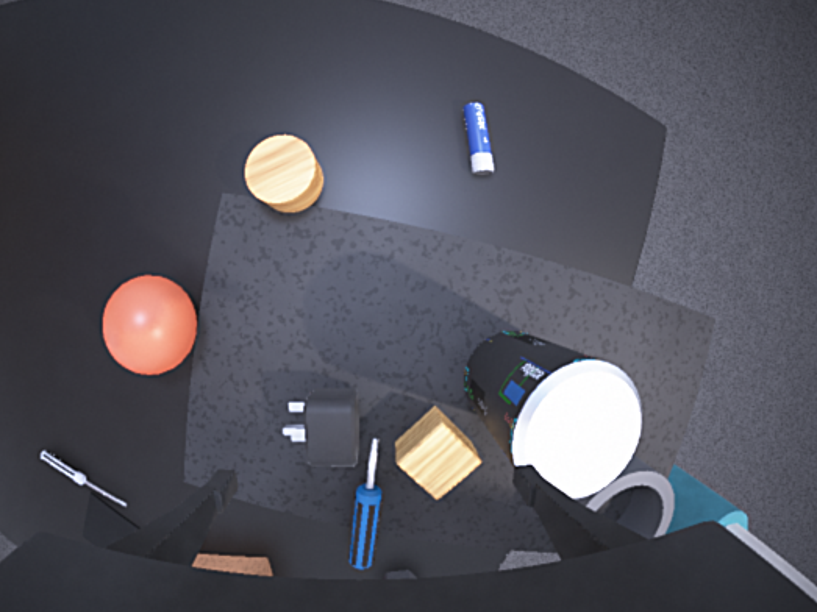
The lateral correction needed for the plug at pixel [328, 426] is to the left.
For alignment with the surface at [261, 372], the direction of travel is left.
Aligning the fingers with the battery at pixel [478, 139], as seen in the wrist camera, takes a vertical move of 162 millimetres up.
